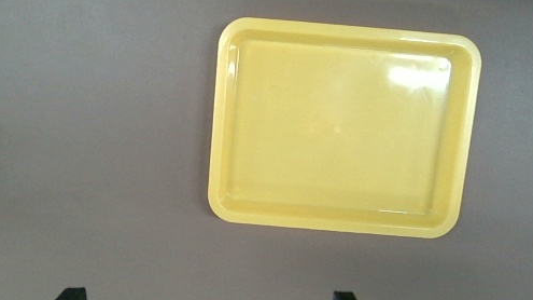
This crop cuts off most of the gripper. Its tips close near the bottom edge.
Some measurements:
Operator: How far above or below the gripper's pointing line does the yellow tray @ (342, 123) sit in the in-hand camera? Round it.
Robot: 2 inches up
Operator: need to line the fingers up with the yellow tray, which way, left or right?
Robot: right
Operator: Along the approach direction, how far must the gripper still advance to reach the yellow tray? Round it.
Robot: about 16 inches
